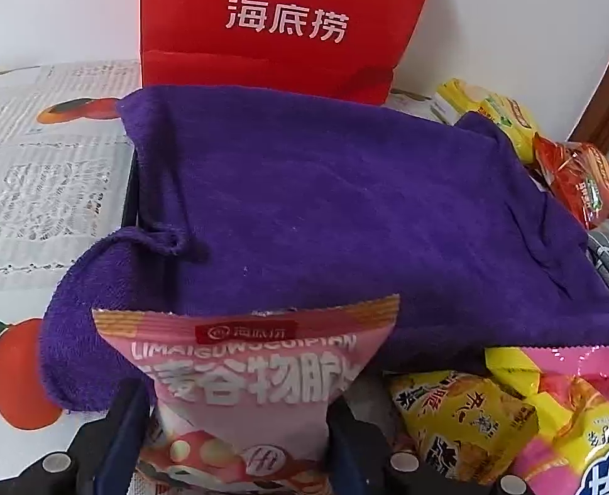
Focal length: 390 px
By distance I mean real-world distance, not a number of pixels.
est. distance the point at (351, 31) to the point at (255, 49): 3.2 inches
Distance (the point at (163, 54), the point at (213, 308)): 8.7 inches
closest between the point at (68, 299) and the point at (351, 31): the point at (68, 299)
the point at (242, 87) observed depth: 10.6 inches
